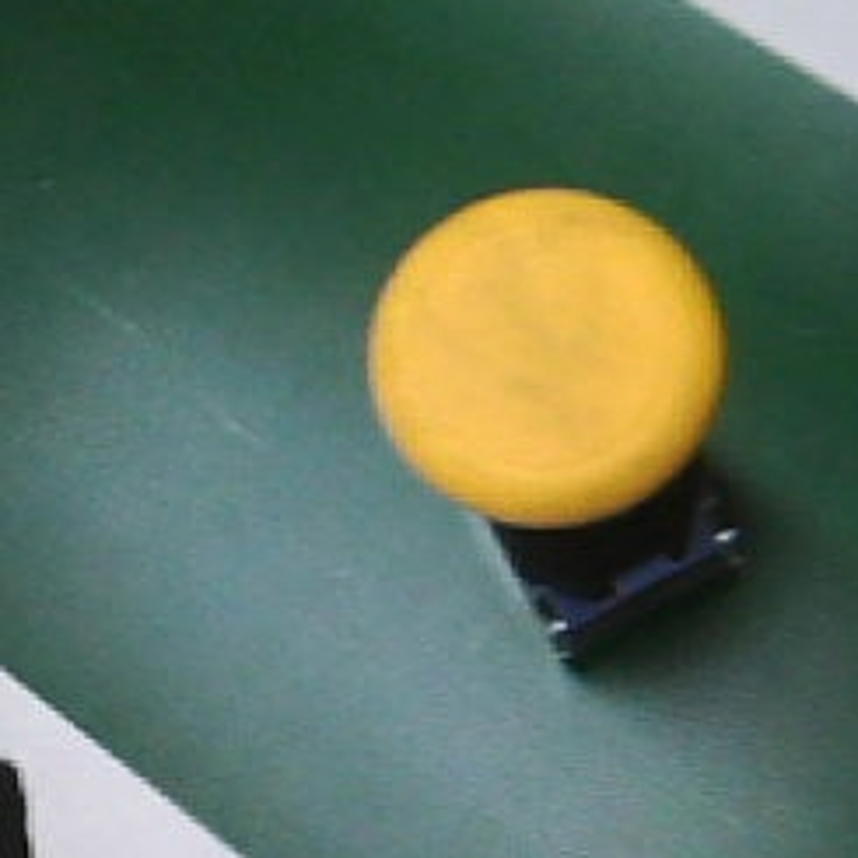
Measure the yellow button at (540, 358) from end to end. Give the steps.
Actual size ≈ 3.5 cm
Edges: (372, 358), (723, 358)
Size in pixels = 723 - 372 = 351 px
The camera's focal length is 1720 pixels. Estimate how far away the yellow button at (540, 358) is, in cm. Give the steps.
Distance = focal length × actual size / size in pixels = 1720 × 3.5 / 351 = 17.2 cm
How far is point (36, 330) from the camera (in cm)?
26.2
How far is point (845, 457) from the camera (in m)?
0.25
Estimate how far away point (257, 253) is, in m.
0.27
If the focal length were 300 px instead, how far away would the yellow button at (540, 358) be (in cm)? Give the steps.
Distance = focal length × actual size / size in pixels = 300 × 3.5 / 351 = 3.0 cm
